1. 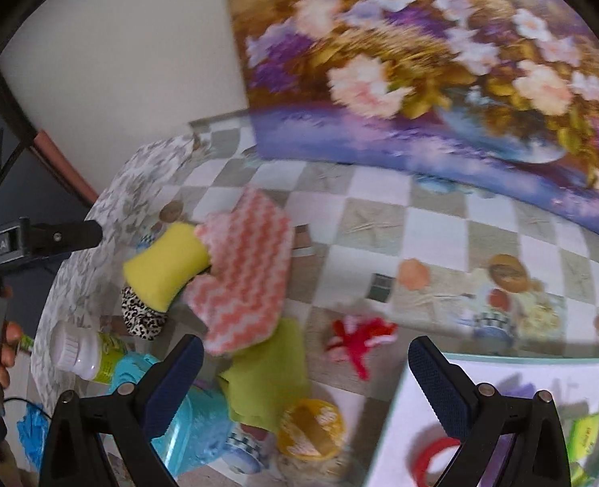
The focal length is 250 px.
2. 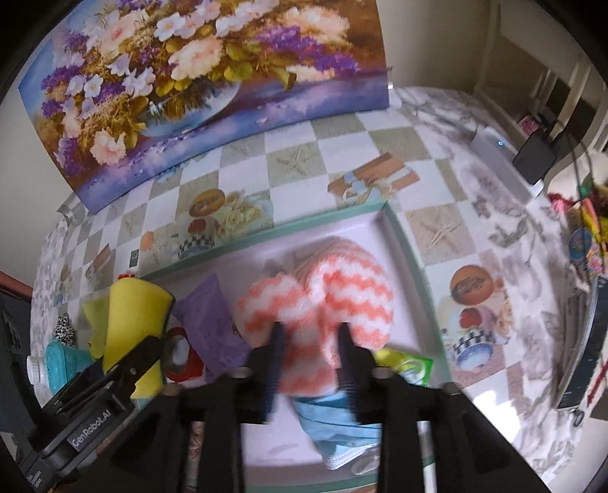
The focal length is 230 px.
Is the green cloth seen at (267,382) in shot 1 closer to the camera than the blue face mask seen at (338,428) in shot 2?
no
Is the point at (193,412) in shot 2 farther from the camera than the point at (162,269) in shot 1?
no
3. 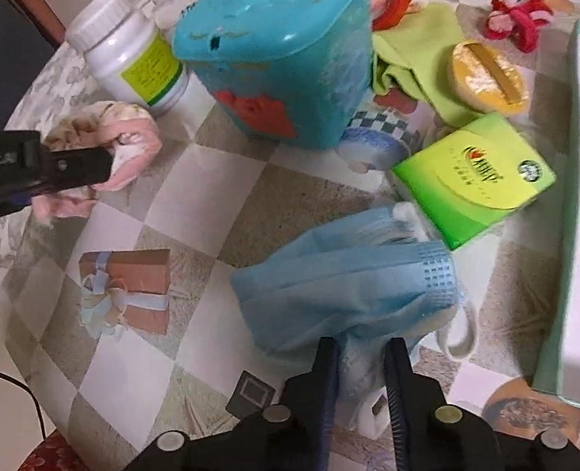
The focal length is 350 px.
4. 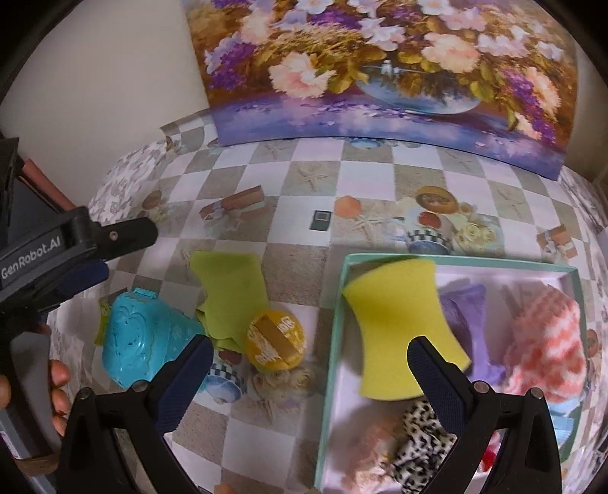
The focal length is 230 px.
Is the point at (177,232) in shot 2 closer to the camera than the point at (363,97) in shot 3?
no
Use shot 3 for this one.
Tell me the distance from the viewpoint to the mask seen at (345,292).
approx. 0.120 m
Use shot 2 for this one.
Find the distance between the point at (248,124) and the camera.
approx. 0.276 m
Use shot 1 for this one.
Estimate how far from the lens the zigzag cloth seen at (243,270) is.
approx. 0.226 m
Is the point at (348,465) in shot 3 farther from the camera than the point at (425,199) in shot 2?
no
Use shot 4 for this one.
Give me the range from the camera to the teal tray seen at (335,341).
approx. 0.166 m
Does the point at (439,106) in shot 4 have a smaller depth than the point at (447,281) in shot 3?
no
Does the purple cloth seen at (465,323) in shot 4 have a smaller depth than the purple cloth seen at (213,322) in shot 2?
yes
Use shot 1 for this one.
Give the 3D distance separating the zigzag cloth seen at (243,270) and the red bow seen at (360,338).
approx. 0.123 m
